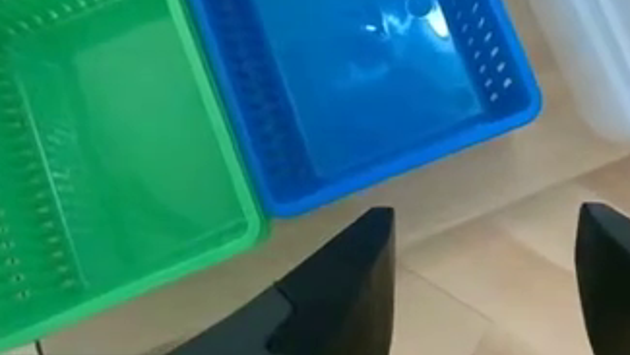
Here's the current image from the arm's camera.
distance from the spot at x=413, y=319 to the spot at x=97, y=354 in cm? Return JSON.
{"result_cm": 17.0}
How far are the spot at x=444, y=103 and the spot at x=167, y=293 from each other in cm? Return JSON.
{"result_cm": 17.9}
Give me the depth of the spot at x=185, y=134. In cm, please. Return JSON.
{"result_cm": 32.6}
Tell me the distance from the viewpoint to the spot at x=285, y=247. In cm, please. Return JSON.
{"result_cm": 34.4}
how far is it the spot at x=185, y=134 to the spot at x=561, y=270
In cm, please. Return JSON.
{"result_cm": 20.8}
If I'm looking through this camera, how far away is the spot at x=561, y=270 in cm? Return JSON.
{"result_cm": 32.7}
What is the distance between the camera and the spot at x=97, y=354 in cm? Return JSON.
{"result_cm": 36.8}
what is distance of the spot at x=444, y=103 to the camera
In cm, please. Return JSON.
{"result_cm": 30.1}
